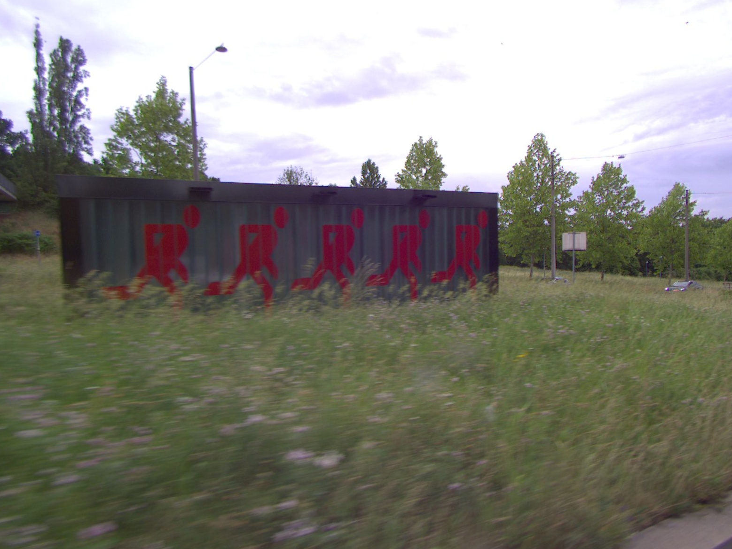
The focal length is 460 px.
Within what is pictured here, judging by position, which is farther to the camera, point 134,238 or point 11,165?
point 11,165

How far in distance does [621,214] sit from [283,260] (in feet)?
162

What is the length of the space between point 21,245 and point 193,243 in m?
40.8

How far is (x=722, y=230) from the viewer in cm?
6609

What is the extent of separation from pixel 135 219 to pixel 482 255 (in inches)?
315

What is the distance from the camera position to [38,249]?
41.0 meters

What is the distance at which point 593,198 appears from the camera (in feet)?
170

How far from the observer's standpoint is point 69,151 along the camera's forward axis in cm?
5066

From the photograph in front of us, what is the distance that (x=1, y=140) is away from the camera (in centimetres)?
4743

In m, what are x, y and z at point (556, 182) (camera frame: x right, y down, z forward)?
(19.07, -8.86, 45.42)

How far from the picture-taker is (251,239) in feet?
31.1

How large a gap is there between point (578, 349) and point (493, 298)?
12.0ft

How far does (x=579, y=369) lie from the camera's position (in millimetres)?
4697

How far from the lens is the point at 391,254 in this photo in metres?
10.7

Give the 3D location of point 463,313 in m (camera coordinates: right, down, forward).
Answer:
(1.53, 0.58, 7.16)

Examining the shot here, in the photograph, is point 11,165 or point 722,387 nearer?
point 722,387

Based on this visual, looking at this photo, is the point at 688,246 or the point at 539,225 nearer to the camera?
the point at 539,225

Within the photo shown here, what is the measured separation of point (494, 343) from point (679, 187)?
66.0 metres

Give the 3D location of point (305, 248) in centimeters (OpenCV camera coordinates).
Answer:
(-127, -52, 992)

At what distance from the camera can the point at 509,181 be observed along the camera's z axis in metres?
43.3

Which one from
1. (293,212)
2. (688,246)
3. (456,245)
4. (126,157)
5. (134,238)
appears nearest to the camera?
(134,238)

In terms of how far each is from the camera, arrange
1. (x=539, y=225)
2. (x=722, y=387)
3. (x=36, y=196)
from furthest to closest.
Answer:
(x=36, y=196), (x=539, y=225), (x=722, y=387)

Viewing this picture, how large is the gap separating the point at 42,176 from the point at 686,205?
7322cm
